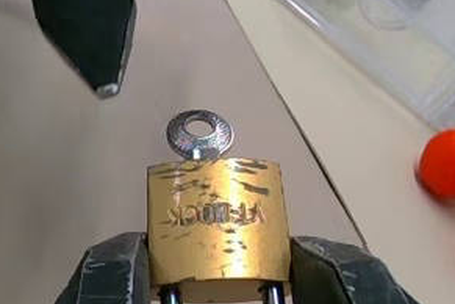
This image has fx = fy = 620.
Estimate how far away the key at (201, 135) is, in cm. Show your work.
Real size ≈ 1.3 cm
Edges: (166, 135), (233, 135)
Size in the image = 233 - 166 = 67 px
Distance from the camera = focal length * real size / size in the image = 620 * 1.3 / 67 = 12.0 cm
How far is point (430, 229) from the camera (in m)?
0.373
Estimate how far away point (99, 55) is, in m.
0.165
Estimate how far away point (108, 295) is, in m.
0.079
